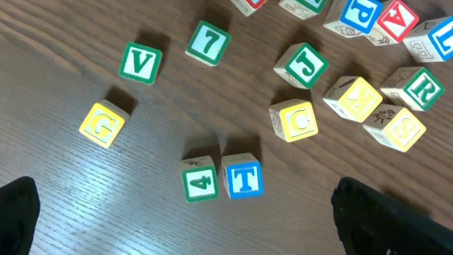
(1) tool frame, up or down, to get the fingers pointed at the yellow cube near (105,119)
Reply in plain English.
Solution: In the tool frame, the vertical direction toward the yellow cube near (105,119) is down.
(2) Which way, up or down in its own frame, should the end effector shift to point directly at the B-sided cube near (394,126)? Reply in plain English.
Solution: In the gripper's frame, the vertical direction toward the B-sided cube near (394,126) is down.
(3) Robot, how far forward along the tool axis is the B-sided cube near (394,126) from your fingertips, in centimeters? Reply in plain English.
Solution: Ignoring sideways offset, the B-sided cube near (394,126) is ahead of the fingertips along the approach axis by 15.3 cm.
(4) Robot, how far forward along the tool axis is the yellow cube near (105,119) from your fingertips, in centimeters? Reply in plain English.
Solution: Ignoring sideways offset, the yellow cube near (105,119) is ahead of the fingertips along the approach axis by 14.8 cm.
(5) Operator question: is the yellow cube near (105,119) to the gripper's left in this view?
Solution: Yes
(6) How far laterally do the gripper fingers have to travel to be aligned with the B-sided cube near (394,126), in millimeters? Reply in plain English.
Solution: The left-right offset of the B-sided cube near (394,126) with respect to the end effector is 188 mm to the right.
